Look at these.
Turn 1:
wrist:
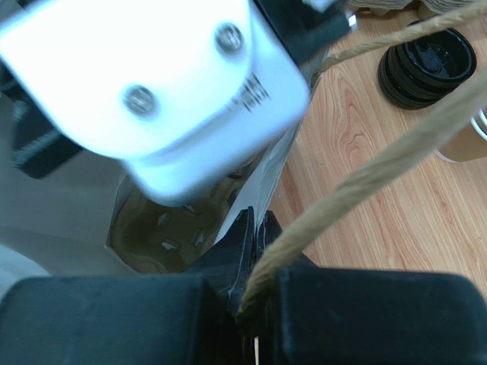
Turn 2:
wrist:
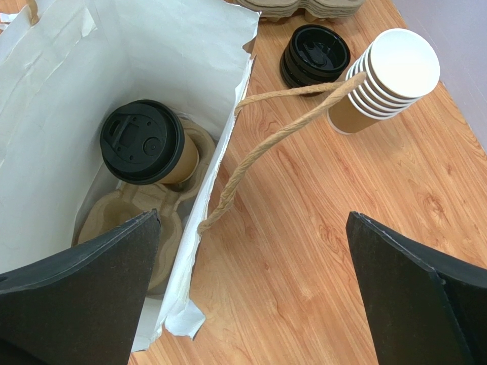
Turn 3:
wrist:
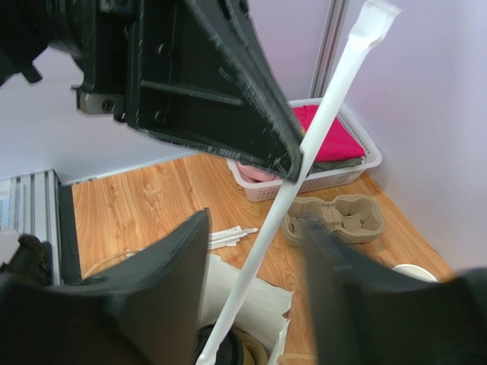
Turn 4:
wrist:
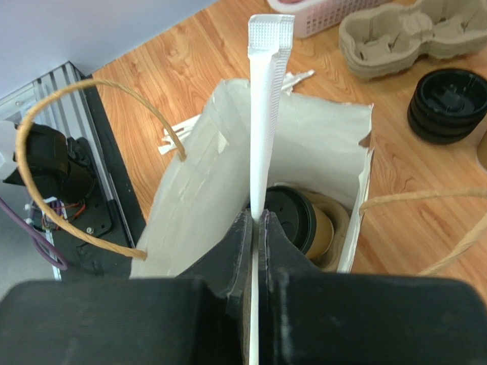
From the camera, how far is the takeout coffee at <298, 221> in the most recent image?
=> 33.1 cm
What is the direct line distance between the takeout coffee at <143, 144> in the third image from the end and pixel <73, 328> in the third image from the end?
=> 25.9 cm
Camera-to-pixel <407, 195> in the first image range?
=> 39.1 cm
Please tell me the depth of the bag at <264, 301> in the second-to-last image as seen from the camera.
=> 40.9 cm
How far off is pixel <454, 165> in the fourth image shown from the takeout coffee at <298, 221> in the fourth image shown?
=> 26.6 cm
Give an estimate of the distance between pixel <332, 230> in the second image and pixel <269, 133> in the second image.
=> 17.0 cm
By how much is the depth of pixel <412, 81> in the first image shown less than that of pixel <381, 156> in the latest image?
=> 11.3 cm
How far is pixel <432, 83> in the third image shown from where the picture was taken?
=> 61.0 cm
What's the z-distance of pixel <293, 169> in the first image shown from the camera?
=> 39.2 cm
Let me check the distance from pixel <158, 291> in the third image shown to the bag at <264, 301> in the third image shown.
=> 35.9 cm
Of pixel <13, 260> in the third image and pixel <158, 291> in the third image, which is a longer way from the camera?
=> pixel <13, 260> in the third image
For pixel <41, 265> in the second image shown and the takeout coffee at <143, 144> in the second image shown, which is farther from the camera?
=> the takeout coffee at <143, 144> in the second image shown
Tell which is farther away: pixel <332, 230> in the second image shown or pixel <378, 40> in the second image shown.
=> pixel <332, 230> in the second image shown
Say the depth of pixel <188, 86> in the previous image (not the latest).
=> 14.9 cm
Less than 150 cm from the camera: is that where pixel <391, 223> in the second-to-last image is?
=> yep
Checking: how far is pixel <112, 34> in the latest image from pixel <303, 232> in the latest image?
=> 62.2 cm
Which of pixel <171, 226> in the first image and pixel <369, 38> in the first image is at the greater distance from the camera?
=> pixel <369, 38> in the first image
